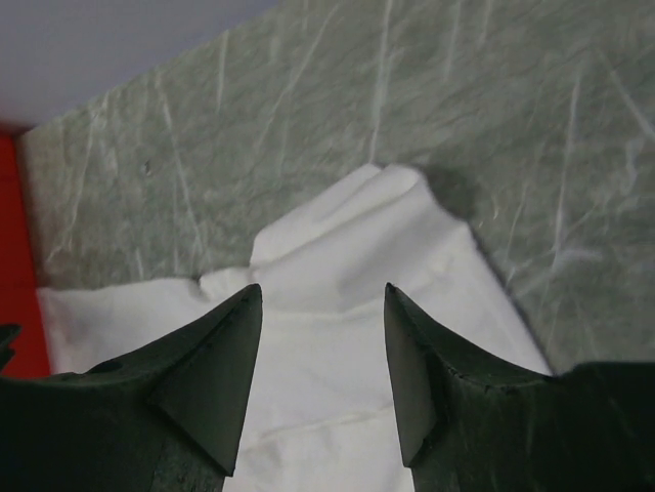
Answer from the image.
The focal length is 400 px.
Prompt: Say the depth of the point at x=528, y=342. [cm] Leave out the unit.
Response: 22.7

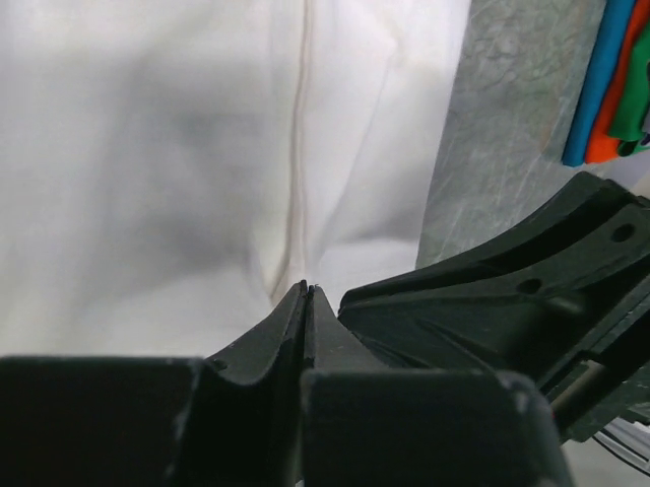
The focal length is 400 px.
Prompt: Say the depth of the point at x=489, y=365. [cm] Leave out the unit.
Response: 15.9

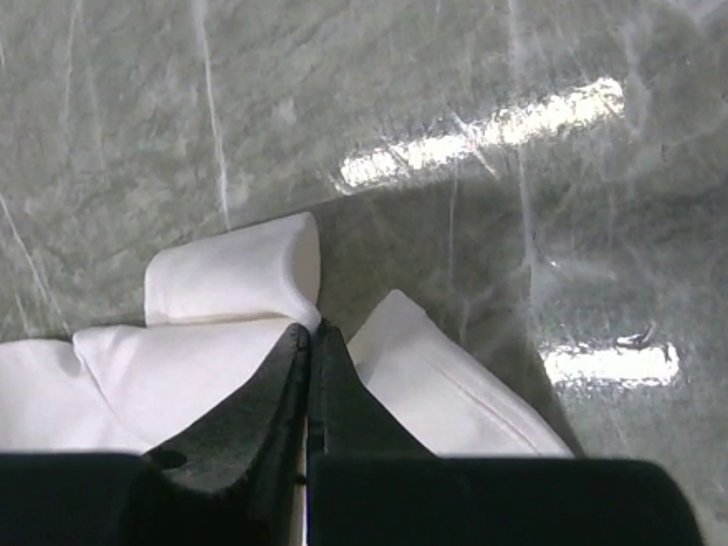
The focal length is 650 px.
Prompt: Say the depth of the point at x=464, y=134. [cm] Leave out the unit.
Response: 17.3

